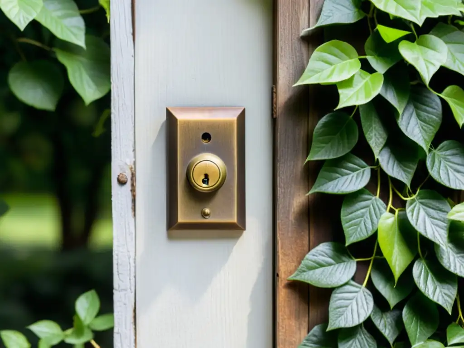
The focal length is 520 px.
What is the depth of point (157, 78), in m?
0.489
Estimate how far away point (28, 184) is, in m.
0.580
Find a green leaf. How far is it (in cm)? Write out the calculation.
Location: (87, 68)
Edges: (78, 46), (99, 98)
Size in pixels = sqrt((99 - 78)^2 + (98 - 46)^2) = 56 px
Physical size: about 5.5 cm
Depth = focal length * physical size / size in pixels = 520 * 5.5 / 56 = 51.1 cm
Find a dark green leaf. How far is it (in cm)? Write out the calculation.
Location: (326, 266)
Edges: (288, 277), (354, 259)
Size in pixels = sqrt((354 - 288)^2 + (277 - 259)^2) = 68 px
Physical size: about 6.1 cm
Depth = focal length * physical size / size in pixels = 520 * 6.1 / 68 = 46.6 cm
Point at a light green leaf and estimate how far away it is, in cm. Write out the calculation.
Location: (395, 244)
Edges: (387, 213), (402, 272)
Size in pixels = sqrt((402 - 387)^2 + (272 - 213)^2) = 61 px
Physical size: about 5.3 cm
Depth = focal length * physical size / size in pixels = 520 * 5.3 / 61 = 45.2 cm
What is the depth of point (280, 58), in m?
0.473
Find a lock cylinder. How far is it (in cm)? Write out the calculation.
Location: (206, 172)
Edges: (187, 167), (225, 177)
Size in pixels = sqrt((225 - 187)^2 + (177 - 167)^2) = 39 px
Physical size: about 3.6 cm
Depth = focal length * physical size / size in pixels = 520 * 3.6 / 39 = 48.0 cm
